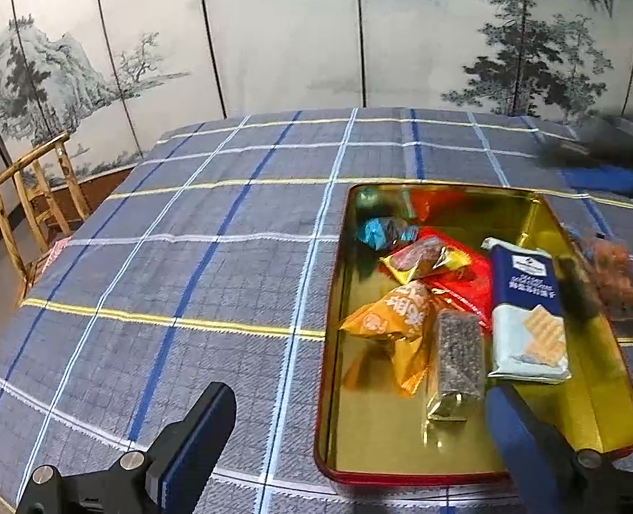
closer to camera: the orange packet at column 392, row 317 or the red pouch at column 459, row 285? Closer: the orange packet
distance from the small blue-wrapped candy at column 382, row 232 to the gold tin at column 613, row 389? My estimate is 0.213 meters.
Which would the camera see as farther away: the painted folding screen at column 363, row 4 or the yellow-edged packet at column 423, row 257? I think the painted folding screen.
Of the blue cracker pack at column 527, row 314 and the dark bar at column 459, row 355, which is a longer way from the camera? The farther one is the blue cracker pack.
